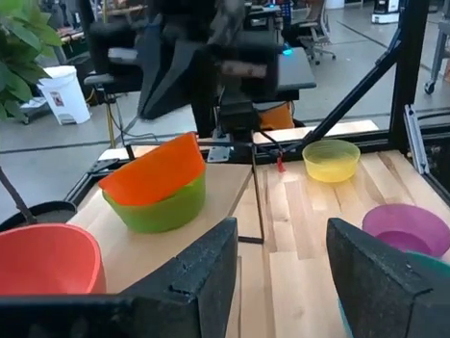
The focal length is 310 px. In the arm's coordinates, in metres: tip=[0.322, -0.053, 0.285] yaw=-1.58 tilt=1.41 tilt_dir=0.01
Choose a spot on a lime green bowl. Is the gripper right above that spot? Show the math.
Lime green bowl: pixel (161, 208)
Going straight down, the gripper lands: below the image
Gap right in the image ≈ -0.120 m
Gap up in the image ≈ 0.183 m
Image right, in the arm's axes = (cos(yaw), sin(yaw)) = (cos(-1.58), sin(-1.58)) = (-0.009, -1.000)
Image up, in the arm's axes = (-sin(yaw), cos(yaw)) = (1.000, -0.009)
Move = gap right × image right + gap up × image up = -0.120 × (-0.009, -1.000) + 0.183 × (1.000, -0.009) = (0.184, 0.118) m
Goal = tip + move = (0.322, -0.053) + (0.184, 0.118) = (0.506, 0.065) m
Length of the move = √(0.184² + 0.118²) = 0.219 m
Lined up (within 0.02 m)? 0.219 ≥ 0.02, so no
